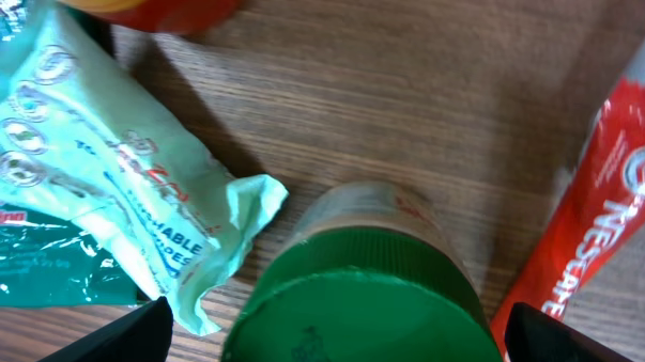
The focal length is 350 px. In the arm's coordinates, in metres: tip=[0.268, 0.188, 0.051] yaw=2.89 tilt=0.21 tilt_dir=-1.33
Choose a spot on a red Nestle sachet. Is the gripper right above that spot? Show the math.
Red Nestle sachet: at (604, 215)
Going straight down, the gripper lands at: (338, 318)
Offset right in the image ≈ 0.082 m
Offset up in the image ≈ 0.024 m
Image right, in the arm's axes = (cos(yaw), sin(yaw)) = (cos(2.89), sin(2.89)) = (-0.969, 0.249)
Image up, in the arm's axes = (-sin(yaw), cos(yaw)) = (-0.249, -0.969)
Move = offset right * image right + offset up * image up = 0.082 * (-0.969, 0.249) + 0.024 * (-0.249, -0.969) = (-0.085, -0.003) m
New position = tip + move = (0.268, 0.188) + (-0.085, -0.003) = (0.183, 0.185) m
Distance to move = sqrt((-0.085)^2 + (-0.003)^2) = 0.085 m
Lined up (within 0.02 m)? 0.085 >= 0.02, so no
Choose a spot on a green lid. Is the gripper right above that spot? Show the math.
Green lid: at (364, 321)
Going straight down, the gripper lands at: (338, 318)
Offset right in the image ≈ 0.008 m
Offset up in the image ≈ 0.016 m
Image right, in the arm's axes = (cos(yaw), sin(yaw)) = (cos(2.89), sin(2.89)) = (-0.969, 0.249)
Image up, in the arm's axes = (-sin(yaw), cos(yaw)) = (-0.249, -0.969)
Move = offset right * image right + offset up * image up = 0.008 * (-0.969, 0.249) + 0.016 * (-0.249, -0.969) = (-0.012, -0.014) m
New position = tip + move = (0.268, 0.188) + (-0.012, -0.014) = (0.256, 0.174) m
Distance to move = sqrt((-0.012)^2 + (-0.014)^2) = 0.018 m
Lined up (within 0.02 m)? 0.018 < 0.02, so yes
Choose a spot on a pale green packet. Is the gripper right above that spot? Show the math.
Pale green packet: at (119, 182)
Going straight down, the gripper lands at: (338, 318)
Offset right in the image ≈ -0.080 m
Offset up in the image ≈ 0.031 m
Image right, in the arm's axes = (cos(yaw), sin(yaw)) = (cos(2.89), sin(2.89)) = (-0.969, 0.249)
Image up, in the arm's axes = (-sin(yaw), cos(yaw)) = (-0.249, -0.969)
Move = offset right * image right + offset up * image up = -0.080 * (-0.969, 0.249) + 0.031 * (-0.249, -0.969) = (0.070, -0.050) m
New position = tip + move = (0.268, 0.188) + (0.070, -0.050) = (0.338, 0.138) m
Distance to move = sqrt(0.070^2 + (-0.050)^2) = 0.086 m
Lined up (within 0.02 m)? 0.086 >= 0.02, so no
